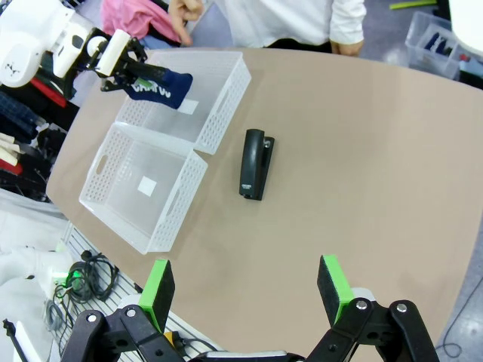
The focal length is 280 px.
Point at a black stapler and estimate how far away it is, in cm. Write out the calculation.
Position in the image: (259, 146)
Edge pixels: (248, 198), (261, 130)
Apparent size = √((261 - 248)² + (198 - 130)²) = 69 px
Real size ≈ 11.6 cm
Distance from the camera = focal length · real size / apparent size = 280 · 11.6 / 69 = 47.1 cm
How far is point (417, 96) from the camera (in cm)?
39.9
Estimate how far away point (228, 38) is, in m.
2.032
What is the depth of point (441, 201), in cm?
34.1
